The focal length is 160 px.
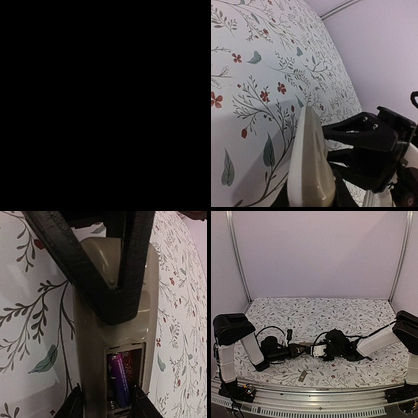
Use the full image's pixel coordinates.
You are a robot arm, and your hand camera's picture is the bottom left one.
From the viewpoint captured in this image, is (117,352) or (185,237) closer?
(117,352)

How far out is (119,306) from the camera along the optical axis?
0.07m

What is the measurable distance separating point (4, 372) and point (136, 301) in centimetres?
8.9

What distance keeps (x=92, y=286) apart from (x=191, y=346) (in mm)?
274

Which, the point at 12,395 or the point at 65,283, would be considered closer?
the point at 12,395

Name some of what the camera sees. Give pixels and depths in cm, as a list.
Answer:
- remote control (95, 336): 7.6 cm

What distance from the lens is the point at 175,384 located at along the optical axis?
0.20 meters

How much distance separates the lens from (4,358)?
0.08 metres

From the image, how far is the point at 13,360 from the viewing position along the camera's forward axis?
0.284 feet

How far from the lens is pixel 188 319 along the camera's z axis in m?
0.28

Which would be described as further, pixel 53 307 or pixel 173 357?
pixel 173 357

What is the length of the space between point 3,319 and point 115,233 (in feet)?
0.29

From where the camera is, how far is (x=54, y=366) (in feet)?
0.34

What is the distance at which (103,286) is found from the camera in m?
0.06

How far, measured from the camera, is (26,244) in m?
0.11

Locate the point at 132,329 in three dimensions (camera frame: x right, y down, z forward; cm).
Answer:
(1.5, 0.7, 7.9)

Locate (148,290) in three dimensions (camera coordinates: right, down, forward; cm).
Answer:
(2.3, -1.2, 7.7)

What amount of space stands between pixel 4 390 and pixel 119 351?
0.08 m
